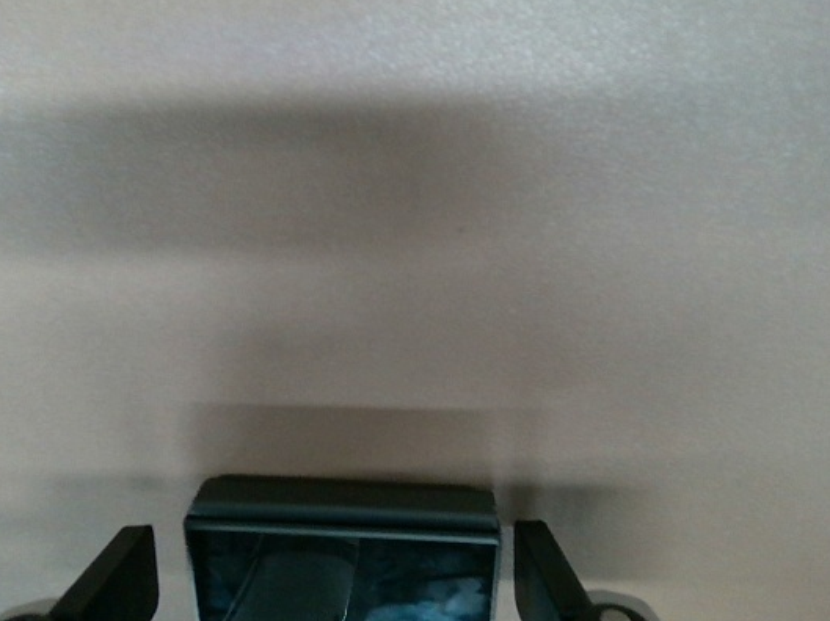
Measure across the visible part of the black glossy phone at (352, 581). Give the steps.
Real span ≈ 6.9 cm
Endpoints: (195, 581), (495, 581)
Span in pixels = 495 - 195 = 300 px
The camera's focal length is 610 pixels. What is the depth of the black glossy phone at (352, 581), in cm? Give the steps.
Distance from the camera = focal length · real span / span in pixels = 610 · 6.9 / 300 = 14.0 cm
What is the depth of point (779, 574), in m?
0.147
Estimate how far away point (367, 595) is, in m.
0.139
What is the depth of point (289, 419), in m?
0.142
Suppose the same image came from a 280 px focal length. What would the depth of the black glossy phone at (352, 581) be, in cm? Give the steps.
Distance from the camera = focal length · real span / span in pixels = 280 · 6.9 / 300 = 6.4 cm
